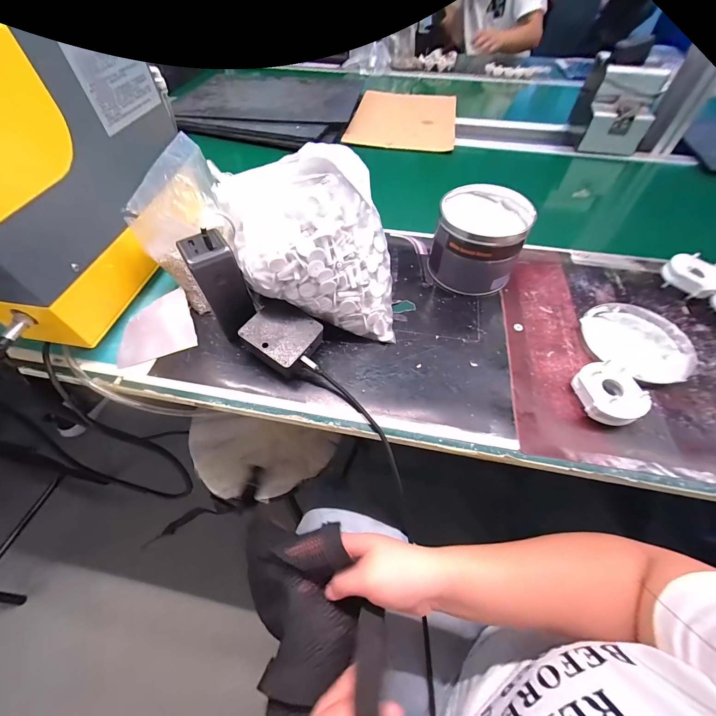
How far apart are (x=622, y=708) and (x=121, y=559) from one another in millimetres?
1133

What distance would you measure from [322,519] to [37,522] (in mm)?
933

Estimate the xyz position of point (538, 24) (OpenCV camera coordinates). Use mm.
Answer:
(681, -1259, 1218)

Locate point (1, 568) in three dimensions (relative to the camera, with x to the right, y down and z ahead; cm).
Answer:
(-90.3, 53.3, 81.8)

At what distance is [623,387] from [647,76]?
74.3 cm

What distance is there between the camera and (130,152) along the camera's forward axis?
42.5cm

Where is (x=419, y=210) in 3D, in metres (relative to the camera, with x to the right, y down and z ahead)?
(0.118, -0.283, 0.617)

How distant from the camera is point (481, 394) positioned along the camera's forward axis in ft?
1.278

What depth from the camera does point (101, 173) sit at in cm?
38.5

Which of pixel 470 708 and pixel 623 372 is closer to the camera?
pixel 470 708

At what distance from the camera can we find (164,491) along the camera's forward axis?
35.68 inches

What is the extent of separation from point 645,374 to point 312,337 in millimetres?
419

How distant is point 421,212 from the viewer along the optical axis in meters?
0.611

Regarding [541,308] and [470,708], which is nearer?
[470,708]

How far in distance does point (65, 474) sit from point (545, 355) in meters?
1.189

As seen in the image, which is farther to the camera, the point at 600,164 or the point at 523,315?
the point at 600,164

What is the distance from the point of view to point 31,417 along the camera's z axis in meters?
0.733

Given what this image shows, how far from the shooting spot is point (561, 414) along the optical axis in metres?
0.375

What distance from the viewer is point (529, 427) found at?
36.4cm

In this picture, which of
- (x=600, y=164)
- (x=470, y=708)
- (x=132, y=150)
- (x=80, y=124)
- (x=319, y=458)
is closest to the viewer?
(x=470, y=708)

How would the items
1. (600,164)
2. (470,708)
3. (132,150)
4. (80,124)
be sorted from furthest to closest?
(600,164) > (132,150) > (80,124) > (470,708)

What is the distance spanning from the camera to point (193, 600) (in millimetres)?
903

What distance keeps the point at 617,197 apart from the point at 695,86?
248mm
